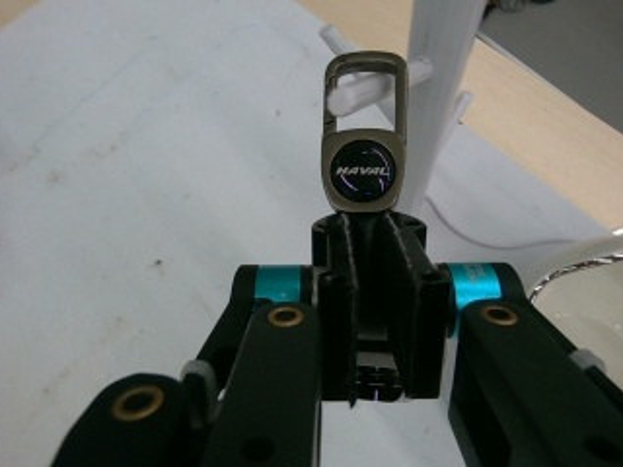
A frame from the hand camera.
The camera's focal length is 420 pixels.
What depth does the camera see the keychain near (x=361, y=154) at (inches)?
4.6 inches
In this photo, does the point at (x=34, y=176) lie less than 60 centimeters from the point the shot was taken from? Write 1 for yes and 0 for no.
1
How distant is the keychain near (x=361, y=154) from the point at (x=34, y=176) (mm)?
351 millimeters
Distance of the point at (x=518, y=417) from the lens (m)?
0.053 meters
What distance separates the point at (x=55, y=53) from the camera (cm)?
40.2 centimeters
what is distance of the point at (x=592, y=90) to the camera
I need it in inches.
41.5 inches
